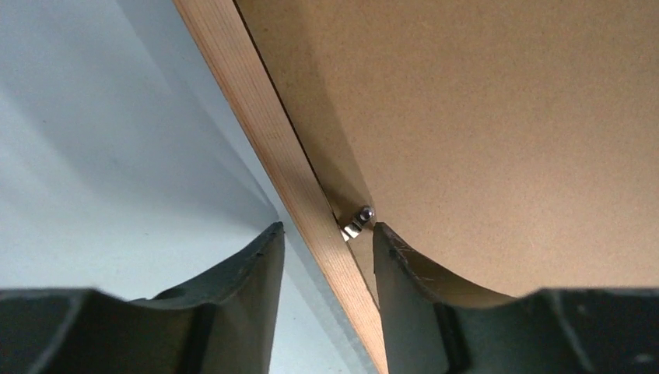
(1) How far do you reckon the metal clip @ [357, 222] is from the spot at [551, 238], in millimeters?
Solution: 132
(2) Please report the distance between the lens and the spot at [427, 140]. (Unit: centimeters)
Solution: 14.9
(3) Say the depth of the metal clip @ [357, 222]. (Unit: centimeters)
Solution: 15.9
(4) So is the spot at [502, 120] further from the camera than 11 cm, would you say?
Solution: yes
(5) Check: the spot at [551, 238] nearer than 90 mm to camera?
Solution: no
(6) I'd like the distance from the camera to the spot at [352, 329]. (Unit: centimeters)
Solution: 19.6
